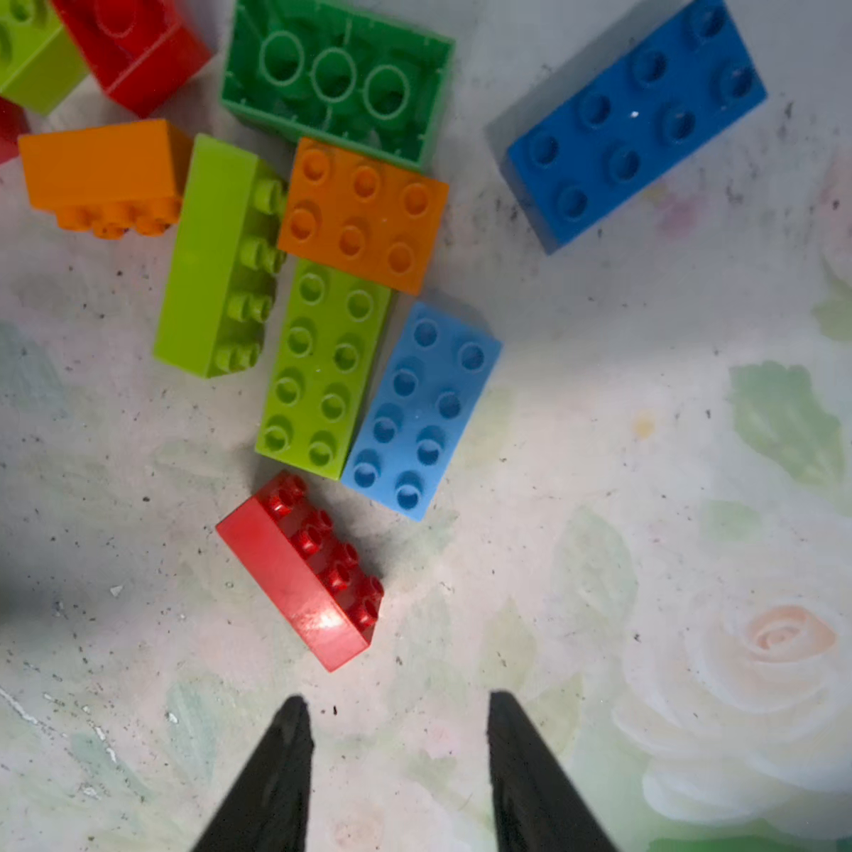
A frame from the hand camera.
To grab the dark blue lego brick located at <681, 86> from the side while staying clear of the green brick located at <336, 75>, approach from its left or right side, camera's view?
Answer: right
In image coordinates where y increases downward, which object has the bigger y value: the orange brick located at <364, 211> or the green brick located at <336, 75>?
Answer: the orange brick
To grab the dark blue lego brick located at <681, 86>, should the gripper move toward the right or left side of the image?
Answer: right
If the photo is cropped starting at the lower edge, would the green brick located at <336, 75> be removed before the orange brick located at <364, 211>?
Answer: no
